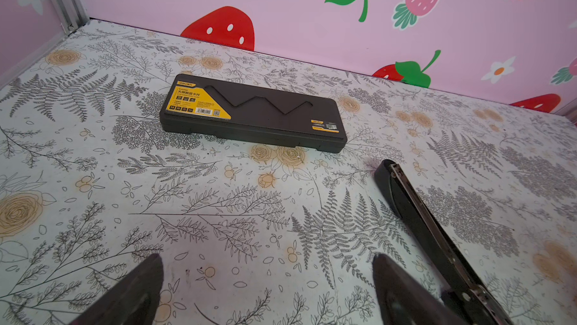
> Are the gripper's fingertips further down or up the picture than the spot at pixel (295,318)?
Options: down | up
up
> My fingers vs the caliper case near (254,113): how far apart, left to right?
0.017 metres to the left
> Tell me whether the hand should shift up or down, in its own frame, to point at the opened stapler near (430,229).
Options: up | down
down
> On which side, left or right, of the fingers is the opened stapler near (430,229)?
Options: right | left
right
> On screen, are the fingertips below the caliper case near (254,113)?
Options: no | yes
yes
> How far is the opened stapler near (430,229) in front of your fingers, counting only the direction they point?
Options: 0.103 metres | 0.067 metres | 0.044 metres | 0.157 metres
0.103 metres
